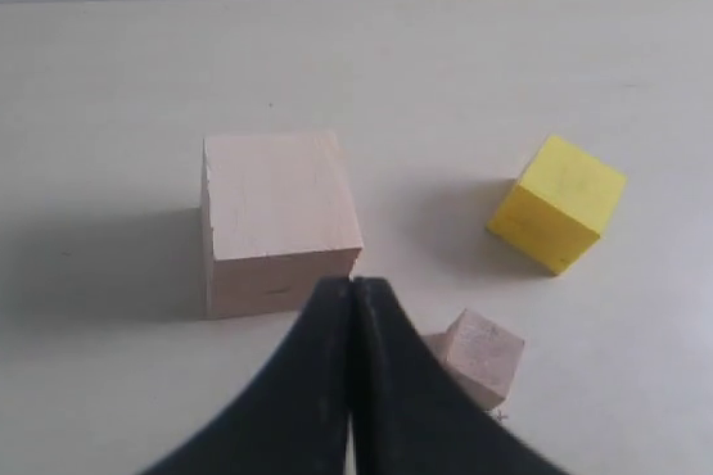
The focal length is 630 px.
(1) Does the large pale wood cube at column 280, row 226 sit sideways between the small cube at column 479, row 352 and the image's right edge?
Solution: no
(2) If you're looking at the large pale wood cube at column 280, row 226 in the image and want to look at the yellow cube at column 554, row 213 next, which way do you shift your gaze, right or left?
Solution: right
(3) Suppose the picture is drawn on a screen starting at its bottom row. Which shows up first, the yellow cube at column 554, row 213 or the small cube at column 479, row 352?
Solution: the small cube
